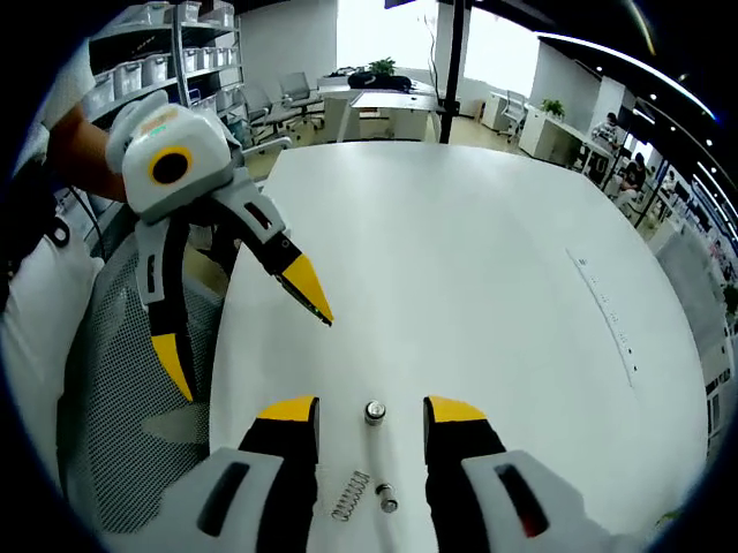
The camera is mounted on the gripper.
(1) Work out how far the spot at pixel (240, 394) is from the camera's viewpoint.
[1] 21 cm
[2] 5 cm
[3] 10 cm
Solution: [1]
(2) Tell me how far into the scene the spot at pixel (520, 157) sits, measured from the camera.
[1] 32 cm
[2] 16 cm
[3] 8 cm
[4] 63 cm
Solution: [4]
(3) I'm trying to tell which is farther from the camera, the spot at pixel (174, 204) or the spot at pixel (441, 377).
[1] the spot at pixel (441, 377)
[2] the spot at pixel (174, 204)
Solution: [1]
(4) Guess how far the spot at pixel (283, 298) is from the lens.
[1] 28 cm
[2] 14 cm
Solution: [1]
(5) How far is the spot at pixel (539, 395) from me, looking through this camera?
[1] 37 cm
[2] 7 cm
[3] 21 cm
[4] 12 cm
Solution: [3]
